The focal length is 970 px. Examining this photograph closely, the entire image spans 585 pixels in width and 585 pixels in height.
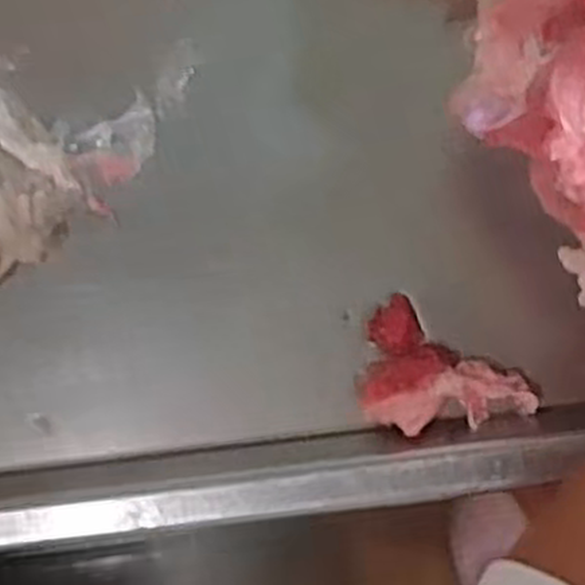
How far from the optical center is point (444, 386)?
51.5 cm

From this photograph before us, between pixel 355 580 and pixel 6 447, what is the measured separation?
513mm

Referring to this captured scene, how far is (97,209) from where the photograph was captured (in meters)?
0.56

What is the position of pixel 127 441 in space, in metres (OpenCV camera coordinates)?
(-0.091, 0.084, 0.559)

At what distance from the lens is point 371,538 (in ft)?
3.24

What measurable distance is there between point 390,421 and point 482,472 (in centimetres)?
5.6

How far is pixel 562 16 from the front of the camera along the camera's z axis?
15.58 inches

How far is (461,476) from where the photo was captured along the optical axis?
50.5 centimetres

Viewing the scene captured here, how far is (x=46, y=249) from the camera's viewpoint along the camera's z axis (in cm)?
56.2

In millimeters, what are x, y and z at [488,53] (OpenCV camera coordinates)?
(88, -106, 429)

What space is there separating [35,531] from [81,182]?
0.20 meters

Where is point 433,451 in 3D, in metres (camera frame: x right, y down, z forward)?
(0.076, 0.085, 0.516)

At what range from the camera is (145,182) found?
1.843 ft

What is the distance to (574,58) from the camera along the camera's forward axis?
1.222 ft

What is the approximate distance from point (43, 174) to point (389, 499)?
256 millimetres

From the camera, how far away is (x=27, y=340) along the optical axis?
22.23 inches
